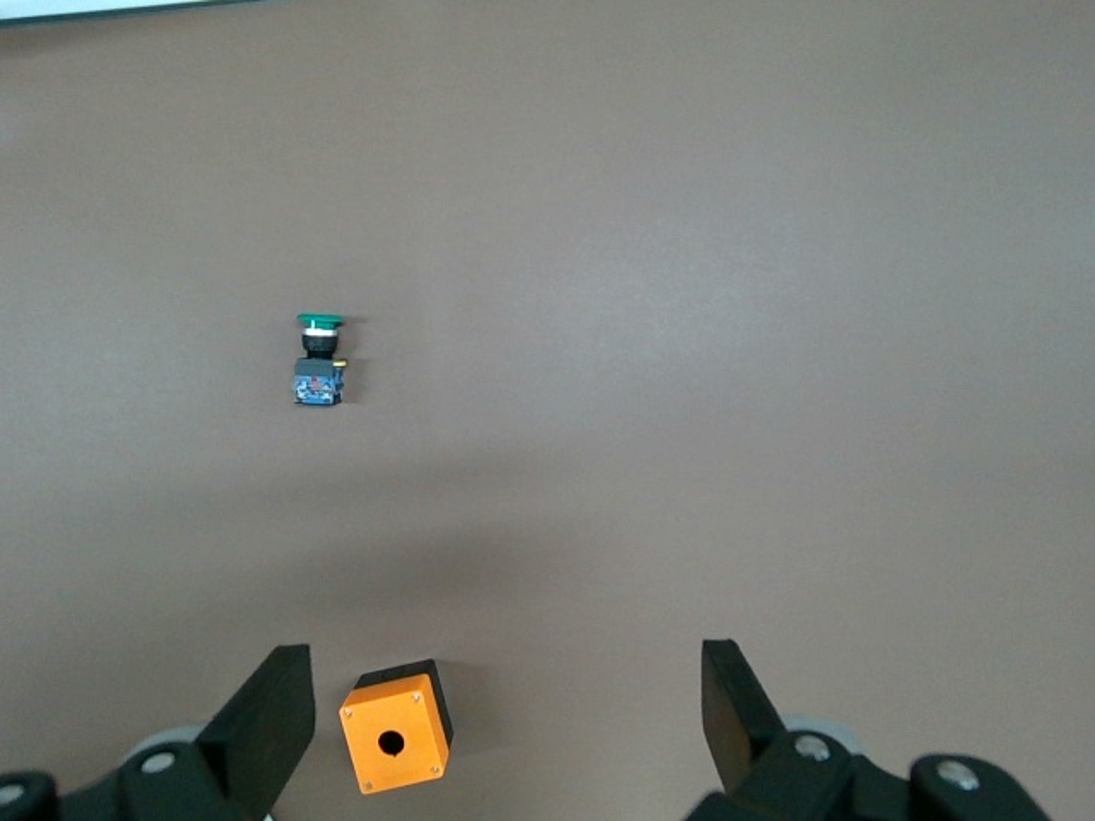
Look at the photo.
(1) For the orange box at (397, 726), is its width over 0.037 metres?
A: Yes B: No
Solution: A
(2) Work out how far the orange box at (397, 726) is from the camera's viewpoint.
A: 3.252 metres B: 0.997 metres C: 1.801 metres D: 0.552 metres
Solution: D
